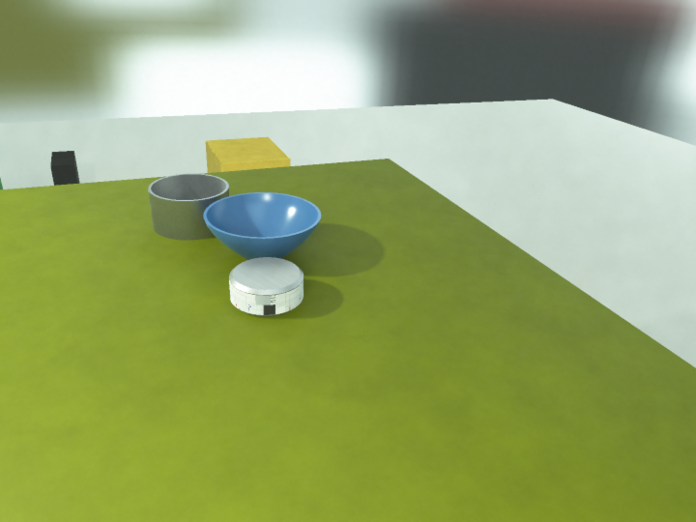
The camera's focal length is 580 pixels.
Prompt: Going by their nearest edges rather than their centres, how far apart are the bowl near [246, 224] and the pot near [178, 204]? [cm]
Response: 0.9 centimeters

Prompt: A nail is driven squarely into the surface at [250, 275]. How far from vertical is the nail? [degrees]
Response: 0 deg

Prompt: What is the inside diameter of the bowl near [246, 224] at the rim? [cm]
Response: 14.5 centimeters

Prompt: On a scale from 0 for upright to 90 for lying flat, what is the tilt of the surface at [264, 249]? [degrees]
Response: 37 deg

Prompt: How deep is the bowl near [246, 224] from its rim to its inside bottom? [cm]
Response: 5.4 centimeters

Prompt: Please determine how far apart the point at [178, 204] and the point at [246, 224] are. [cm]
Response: 9.4 centimeters

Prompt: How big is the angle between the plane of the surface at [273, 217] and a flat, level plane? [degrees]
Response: 49 deg

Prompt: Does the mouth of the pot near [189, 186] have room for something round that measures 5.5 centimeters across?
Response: yes

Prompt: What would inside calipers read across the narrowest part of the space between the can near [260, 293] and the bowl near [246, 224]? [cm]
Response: 1.3 centimeters

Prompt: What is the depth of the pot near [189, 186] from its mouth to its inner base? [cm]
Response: 5.2 centimeters

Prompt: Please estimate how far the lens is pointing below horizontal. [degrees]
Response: 28 deg

